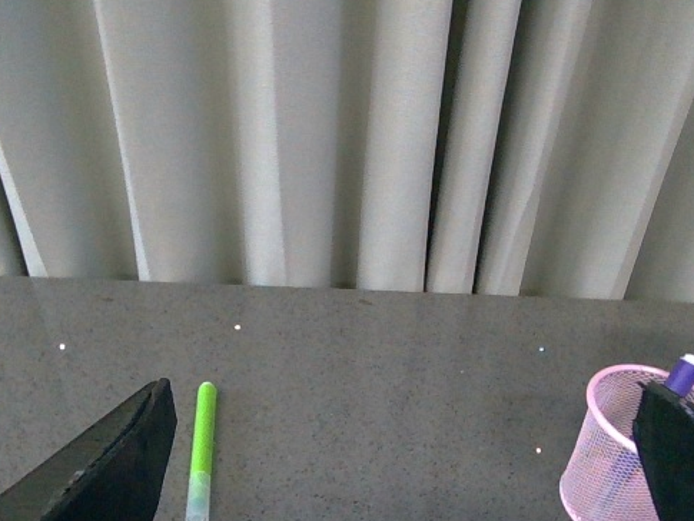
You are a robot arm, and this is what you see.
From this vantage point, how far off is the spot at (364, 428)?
0.471 meters
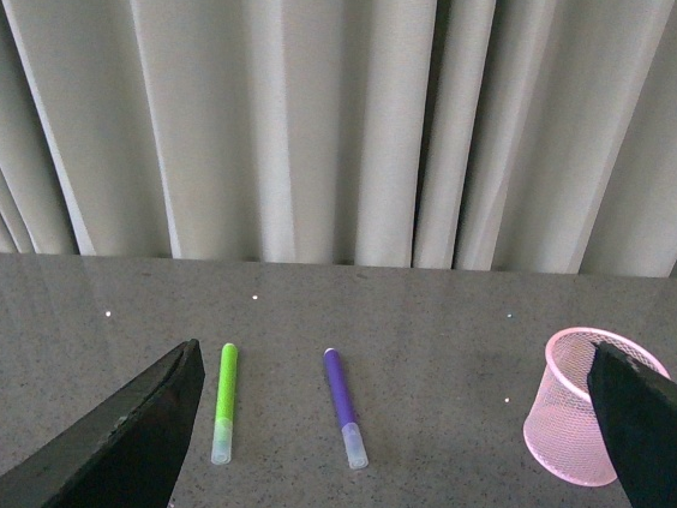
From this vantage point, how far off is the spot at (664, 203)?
0.621 meters
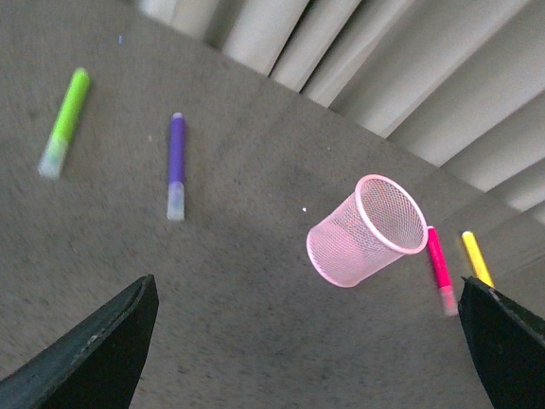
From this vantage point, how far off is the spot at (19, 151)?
0.317 meters
